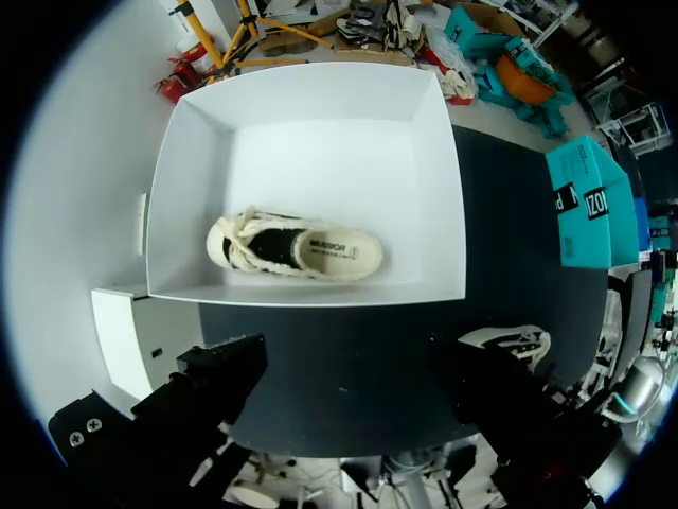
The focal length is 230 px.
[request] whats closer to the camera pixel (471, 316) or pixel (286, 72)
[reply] Pixel (286, 72)
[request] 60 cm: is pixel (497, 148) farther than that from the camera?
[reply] Nope
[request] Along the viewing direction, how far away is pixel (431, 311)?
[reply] 34.6 cm
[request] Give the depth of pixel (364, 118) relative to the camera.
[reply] 33.7 cm
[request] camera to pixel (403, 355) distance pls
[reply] 34.5 cm
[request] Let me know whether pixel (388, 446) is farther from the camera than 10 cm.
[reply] Yep
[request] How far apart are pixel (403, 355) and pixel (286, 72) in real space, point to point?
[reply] 46.6 cm
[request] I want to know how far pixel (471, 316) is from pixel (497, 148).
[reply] 34.5 cm
